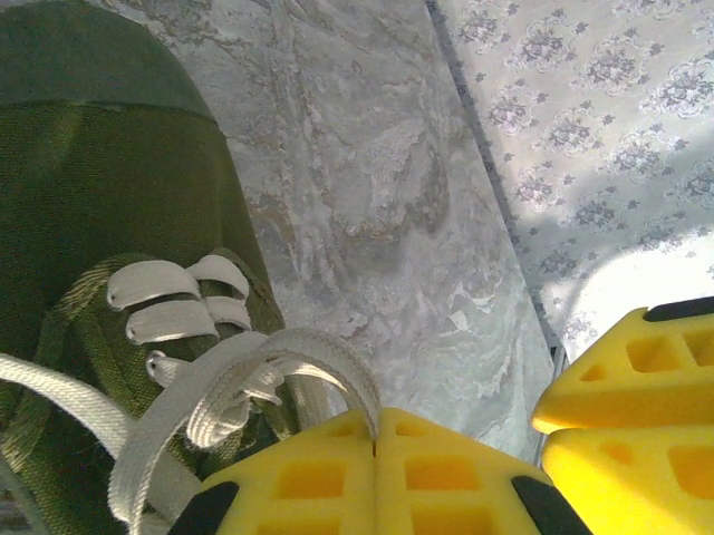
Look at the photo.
depth at point (36,161) (mm): 121
shallower of point (620,270) and point (32,420): point (32,420)
point (31,354) depth value (mm): 111
depth at point (694,349) (mm): 107
